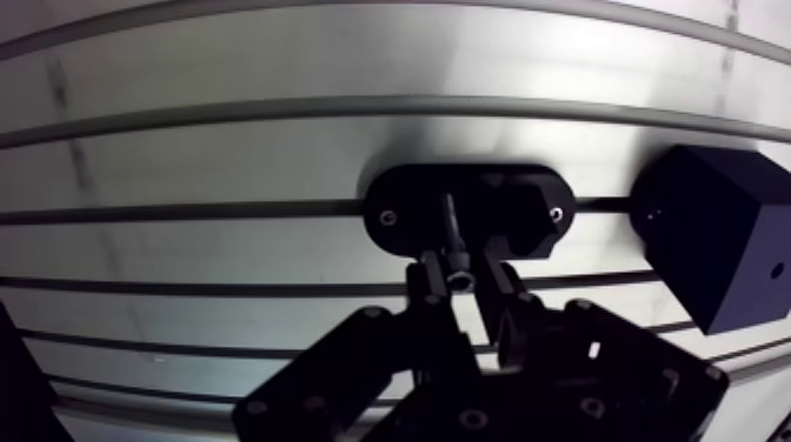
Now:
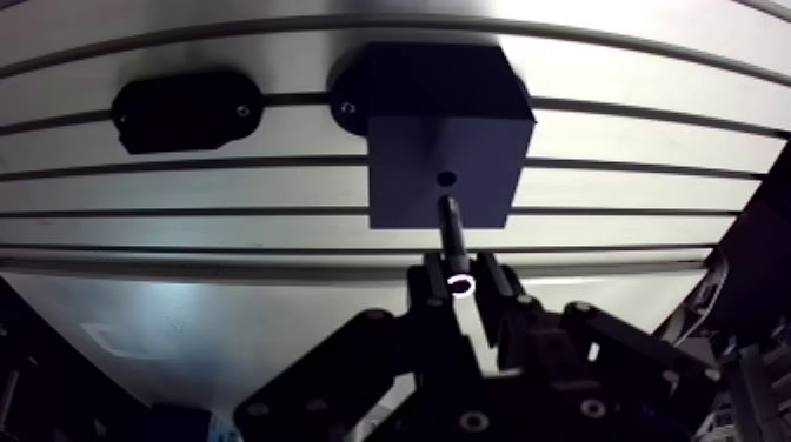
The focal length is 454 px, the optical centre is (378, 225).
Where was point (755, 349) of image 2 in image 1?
out of view
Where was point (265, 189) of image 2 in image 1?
hidden
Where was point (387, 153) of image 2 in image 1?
[755, 245]
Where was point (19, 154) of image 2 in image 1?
[150, 257]
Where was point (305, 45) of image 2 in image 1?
[623, 142]
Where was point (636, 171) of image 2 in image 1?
out of view
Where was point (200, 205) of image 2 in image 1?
hidden
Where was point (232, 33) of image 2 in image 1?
[553, 118]
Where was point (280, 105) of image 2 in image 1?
[576, 213]
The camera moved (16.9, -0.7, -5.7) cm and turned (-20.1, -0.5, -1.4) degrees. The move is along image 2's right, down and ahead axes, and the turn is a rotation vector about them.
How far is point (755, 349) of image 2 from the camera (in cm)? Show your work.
In image 1: out of view, so can't triangulate
Depth: about 291.9 cm
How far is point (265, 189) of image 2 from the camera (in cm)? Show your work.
In image 1: hidden, so can't triangulate
Depth: about 31.8 cm
